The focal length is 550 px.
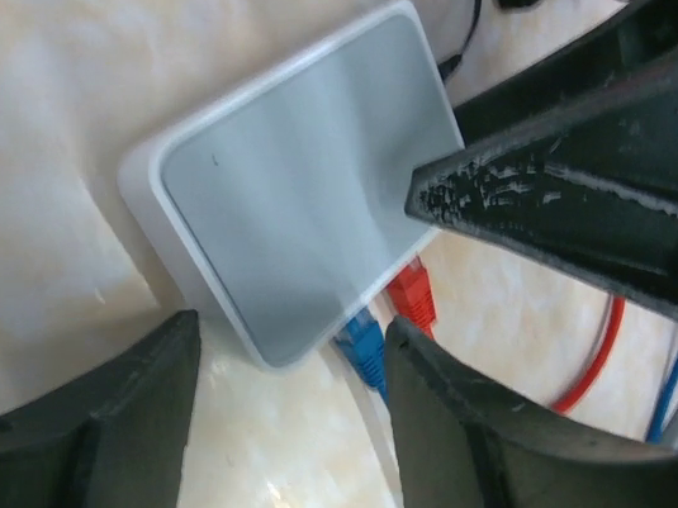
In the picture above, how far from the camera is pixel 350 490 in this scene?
7.66 inches

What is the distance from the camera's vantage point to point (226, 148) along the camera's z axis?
13.1 cm

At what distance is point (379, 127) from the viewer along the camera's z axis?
6.40 inches

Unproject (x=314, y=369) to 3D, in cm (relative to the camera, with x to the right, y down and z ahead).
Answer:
(-0.8, 3.8, 18.1)

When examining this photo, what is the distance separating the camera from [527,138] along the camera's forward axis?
5.46 inches

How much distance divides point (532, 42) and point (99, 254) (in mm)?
210

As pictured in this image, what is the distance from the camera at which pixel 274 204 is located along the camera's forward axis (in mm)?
140

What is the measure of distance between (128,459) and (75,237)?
0.218 feet

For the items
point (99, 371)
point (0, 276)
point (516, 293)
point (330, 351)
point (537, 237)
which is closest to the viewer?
point (99, 371)

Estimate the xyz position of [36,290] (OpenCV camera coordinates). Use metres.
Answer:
(-0.072, 0.009, 0.124)

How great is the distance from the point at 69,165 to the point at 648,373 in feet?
1.152

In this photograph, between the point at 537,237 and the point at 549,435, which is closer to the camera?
the point at 549,435

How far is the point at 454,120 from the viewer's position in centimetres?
18.5

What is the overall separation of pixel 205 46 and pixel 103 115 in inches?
1.42

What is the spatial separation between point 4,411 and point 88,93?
7.9 cm

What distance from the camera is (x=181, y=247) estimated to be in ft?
0.417

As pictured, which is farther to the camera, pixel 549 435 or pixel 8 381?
pixel 8 381

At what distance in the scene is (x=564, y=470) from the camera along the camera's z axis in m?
0.052

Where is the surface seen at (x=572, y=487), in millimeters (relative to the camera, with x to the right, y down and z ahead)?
(21, 21, 50)

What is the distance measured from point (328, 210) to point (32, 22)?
86 millimetres

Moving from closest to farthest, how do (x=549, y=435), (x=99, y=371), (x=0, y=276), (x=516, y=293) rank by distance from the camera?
(x=549, y=435) < (x=99, y=371) < (x=0, y=276) < (x=516, y=293)

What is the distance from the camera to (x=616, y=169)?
13.7cm
